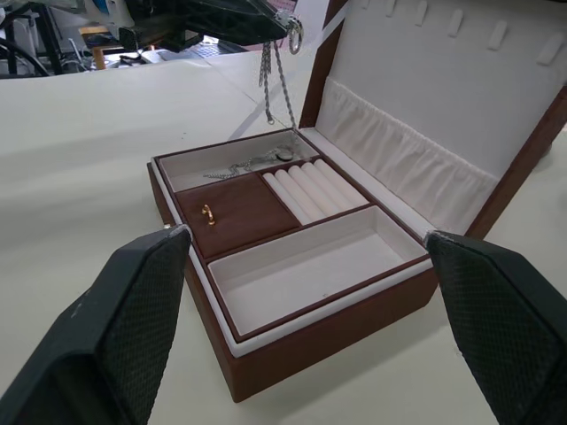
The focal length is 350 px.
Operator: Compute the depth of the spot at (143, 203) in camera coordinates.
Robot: 36.5 cm
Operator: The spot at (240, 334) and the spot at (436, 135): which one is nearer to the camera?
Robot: the spot at (240, 334)
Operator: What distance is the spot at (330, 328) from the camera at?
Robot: 21.8 cm
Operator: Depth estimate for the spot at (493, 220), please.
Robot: 23.3 cm
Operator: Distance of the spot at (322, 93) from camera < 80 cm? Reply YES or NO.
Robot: YES
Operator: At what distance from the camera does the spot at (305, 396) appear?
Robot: 22.6 cm
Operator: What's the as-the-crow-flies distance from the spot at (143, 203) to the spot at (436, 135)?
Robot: 28.9 cm
